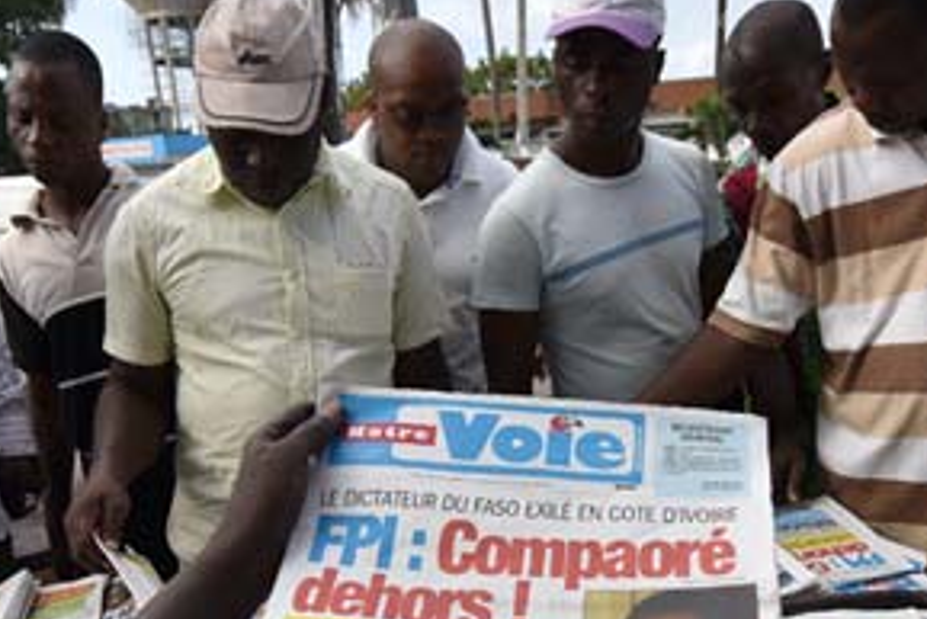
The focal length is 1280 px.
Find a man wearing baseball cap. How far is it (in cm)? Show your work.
Position in the image: (248, 277)
Opposite edges: (178, 553), (306, 14)
Size in the image = sqrt((306 - 178)^2 + (553 - 14)^2) = 554 px
Physical size ≈ 74.5 cm
Depth = focal length * physical size / size in the image = 1280 * 74.5 / 554 = 172.1 cm
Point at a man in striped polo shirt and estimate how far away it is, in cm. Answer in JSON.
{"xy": [902, 238], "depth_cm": 160.7}
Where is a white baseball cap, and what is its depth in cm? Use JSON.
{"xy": [258, 62], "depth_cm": 163.9}
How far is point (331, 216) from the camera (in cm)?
174.7
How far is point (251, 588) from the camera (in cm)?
99.0
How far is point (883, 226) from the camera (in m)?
1.616
